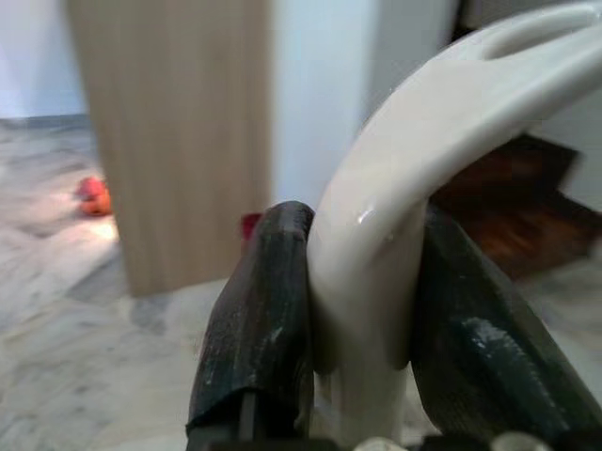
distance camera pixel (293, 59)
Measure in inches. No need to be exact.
35 inches.
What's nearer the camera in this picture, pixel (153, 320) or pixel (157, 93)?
Pixel (157, 93).
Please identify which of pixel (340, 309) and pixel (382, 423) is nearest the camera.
Pixel (340, 309).
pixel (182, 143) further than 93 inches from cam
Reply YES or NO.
NO.
